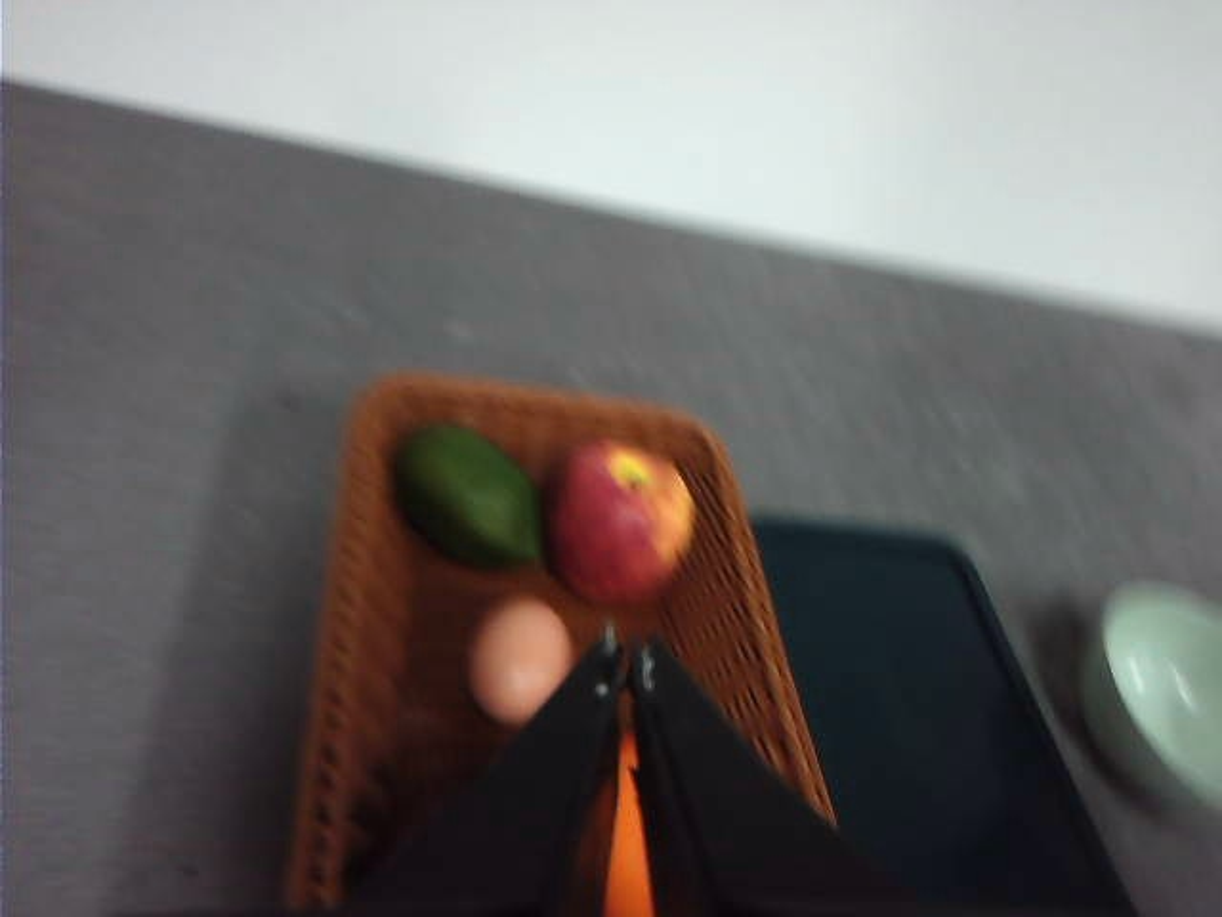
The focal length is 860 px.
Can the hand, opened 5 inches, get around the green avocado-like fruit?
yes
How much is the width of the red apple?
2.7 inches
Could you work out the distance between the basket seen at column 396, row 736 and the egg seen at column 520, row 648?
2.5 inches
How much distance separates the camera from the red apple?
15.8 inches
